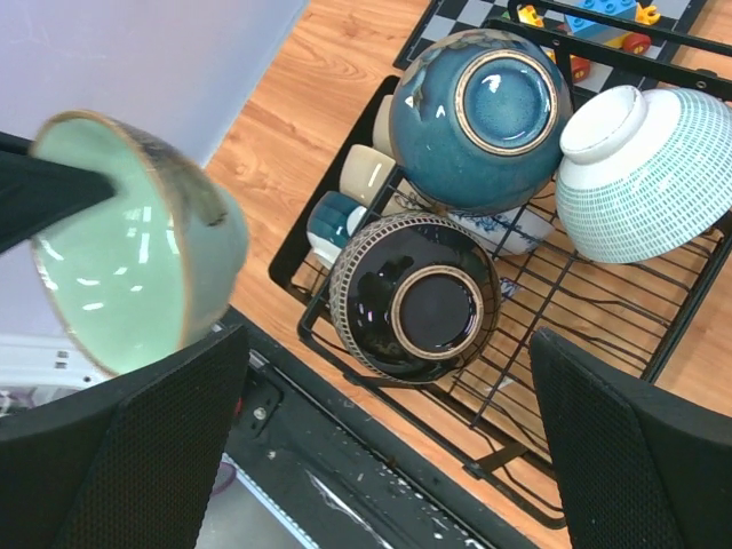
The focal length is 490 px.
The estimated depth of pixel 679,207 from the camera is 9 in.
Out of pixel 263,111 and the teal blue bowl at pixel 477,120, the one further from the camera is pixel 263,111.
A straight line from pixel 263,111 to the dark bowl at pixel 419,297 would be 23 in long.
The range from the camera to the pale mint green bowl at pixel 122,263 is 10 in.
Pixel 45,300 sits 31 in from the camera.
